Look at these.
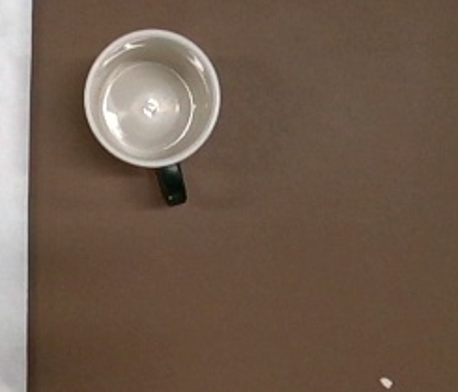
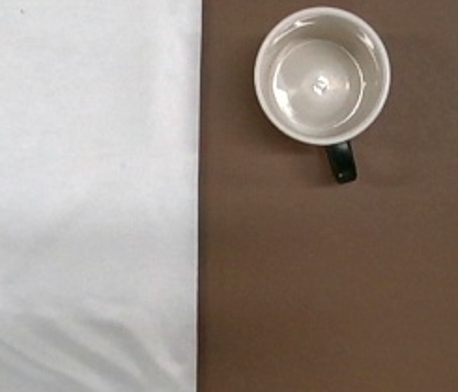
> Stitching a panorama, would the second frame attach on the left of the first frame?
yes
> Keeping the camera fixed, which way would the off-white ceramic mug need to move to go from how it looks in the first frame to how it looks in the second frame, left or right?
right
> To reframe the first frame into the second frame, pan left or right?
left
